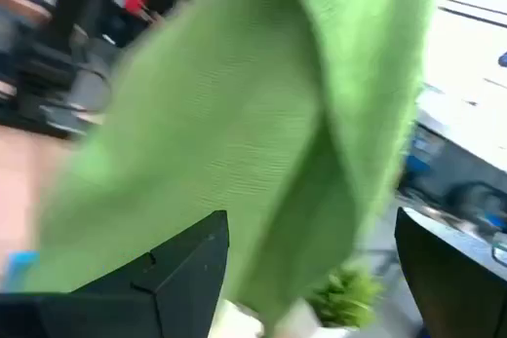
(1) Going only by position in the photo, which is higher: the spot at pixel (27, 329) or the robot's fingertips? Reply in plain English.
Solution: The robot's fingertips are higher in the photo.
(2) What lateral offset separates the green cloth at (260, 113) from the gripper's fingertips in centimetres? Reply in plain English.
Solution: 2.2 cm left, approximately.
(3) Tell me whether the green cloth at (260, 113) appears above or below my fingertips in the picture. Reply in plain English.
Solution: The green cloth at (260, 113) appears above the fingertips in the picture.
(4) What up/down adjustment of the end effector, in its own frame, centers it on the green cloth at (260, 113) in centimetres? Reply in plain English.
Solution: About 3.1 cm up.
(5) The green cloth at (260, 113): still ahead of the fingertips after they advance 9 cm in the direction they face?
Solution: No
